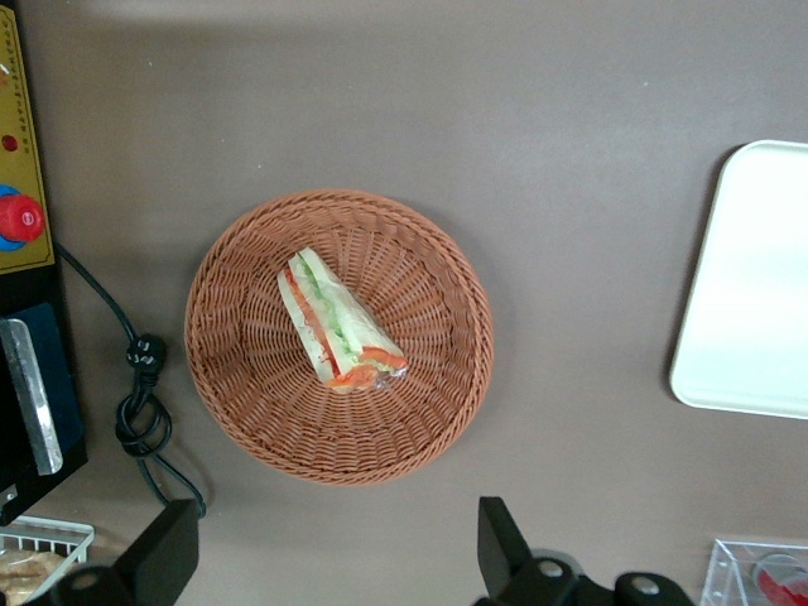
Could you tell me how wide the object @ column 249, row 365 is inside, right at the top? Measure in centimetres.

27.4

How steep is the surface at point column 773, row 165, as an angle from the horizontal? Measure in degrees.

1

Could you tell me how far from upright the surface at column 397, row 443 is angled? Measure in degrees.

33

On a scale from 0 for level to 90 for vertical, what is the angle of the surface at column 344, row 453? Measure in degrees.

57

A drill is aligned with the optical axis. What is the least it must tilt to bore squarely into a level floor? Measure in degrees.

13

